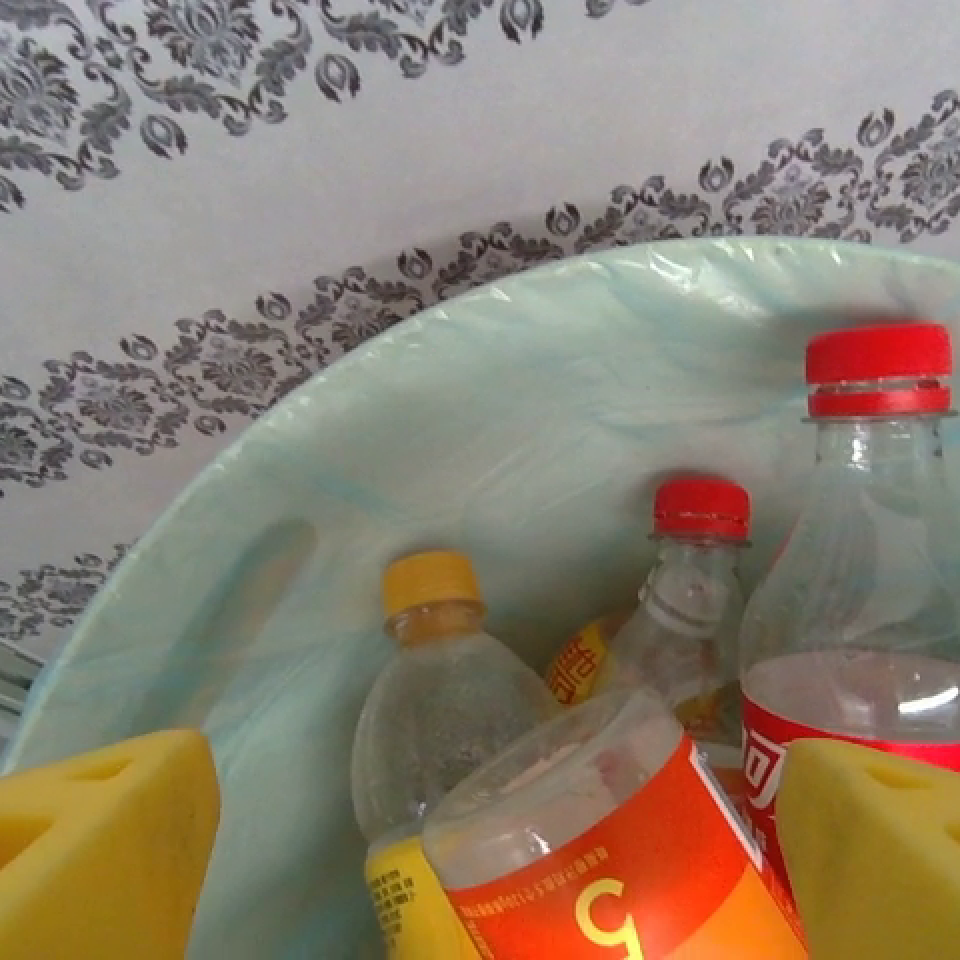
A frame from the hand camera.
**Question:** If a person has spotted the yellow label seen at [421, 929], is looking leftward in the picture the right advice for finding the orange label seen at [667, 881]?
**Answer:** no

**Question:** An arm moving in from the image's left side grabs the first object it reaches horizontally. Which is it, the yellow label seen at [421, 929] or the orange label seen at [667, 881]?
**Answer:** the yellow label

